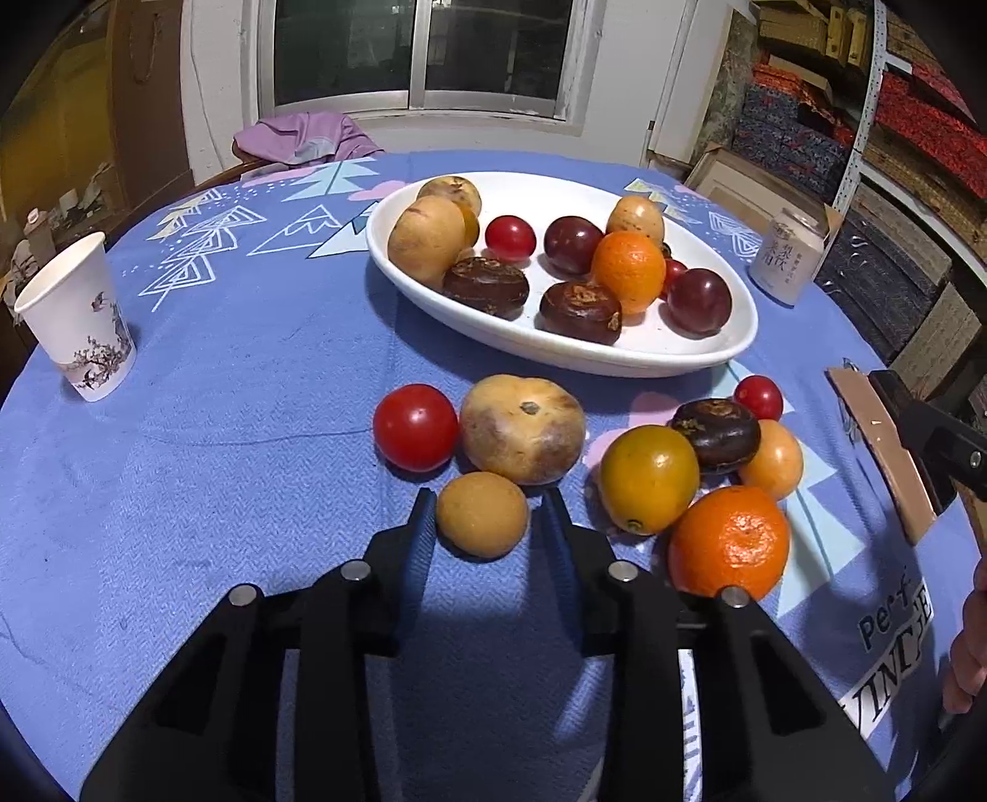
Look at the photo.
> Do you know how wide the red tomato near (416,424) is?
The breadth of the red tomato near (416,424) is about 3 cm.
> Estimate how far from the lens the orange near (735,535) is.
Relative to the camera, the orange near (735,535) sits at a depth of 10 cm.
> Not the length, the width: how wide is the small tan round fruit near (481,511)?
To fit around the small tan round fruit near (481,511), the fingers should spread 3 cm.
